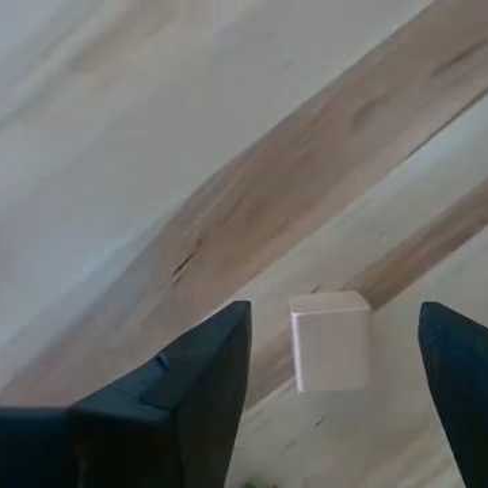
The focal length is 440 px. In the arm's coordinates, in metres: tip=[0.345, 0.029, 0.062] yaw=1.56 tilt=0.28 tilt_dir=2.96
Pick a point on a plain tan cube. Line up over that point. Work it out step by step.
Plain tan cube: pixel (328, 313)
Spot straight below the gripper: (317, 278)
Gap right in the picture ≈ 0.003 m
Gap up in the picture ≈ -0.011 m
Picture right, in the arm's axes = (cos(yaw), sin(yaw)) = (cos(1.56), sin(1.56)) = (0.011, 1.000)
Picture up, in the arm's axes = (-sin(yaw), cos(yaw)) = (-1.000, 0.011)
Move = gap right * picture right + gap up * picture up = 0.003 * (0.011, 1.000) + (-0.011) * (-1.000, 0.011) = (0.011, 0.003) m
New position = tip + move = (0.345, 0.029) + (0.011, 0.003) = (0.356, 0.032) m
Distance to move = sqrt(0.011^2 + 0.003^2) = 0.011 m
Lined up to begin with (within 0.02 m)? 0.011 < 0.02, so yes
